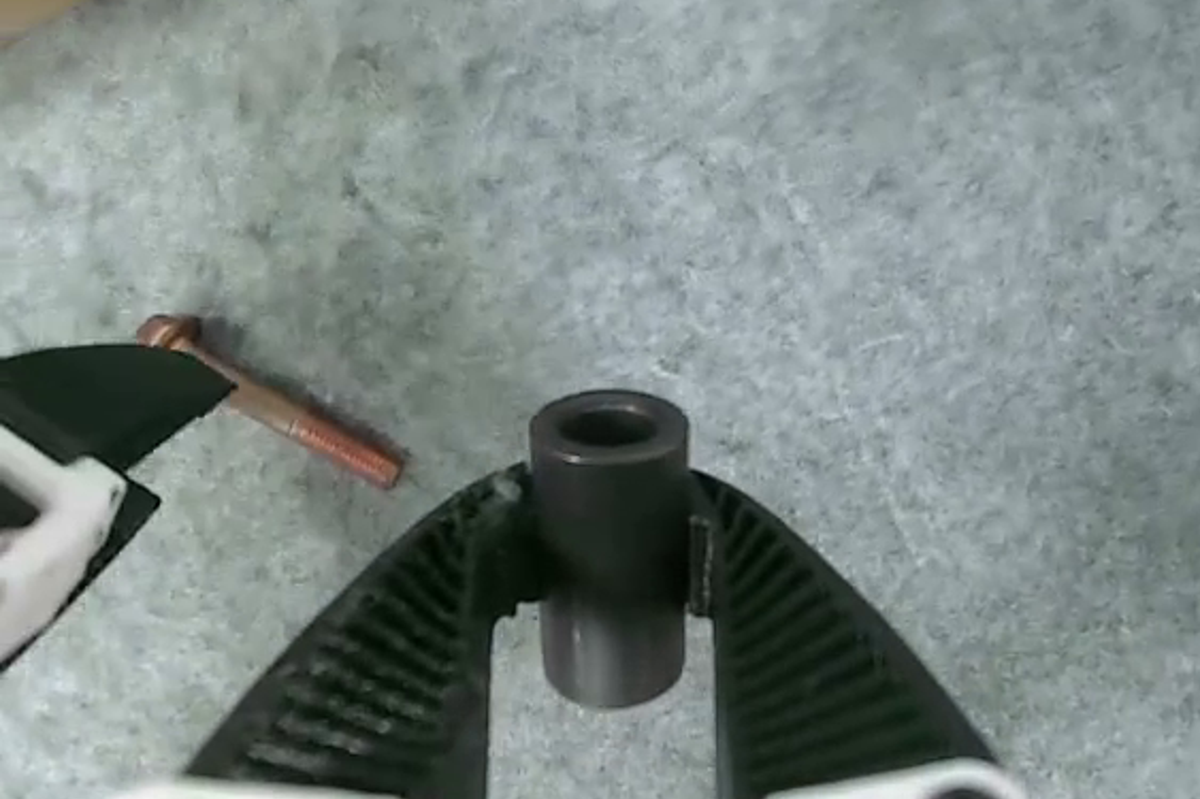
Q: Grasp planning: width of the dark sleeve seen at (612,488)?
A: About 0.019 metres.
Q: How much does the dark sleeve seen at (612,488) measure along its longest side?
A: About 0.043 metres.
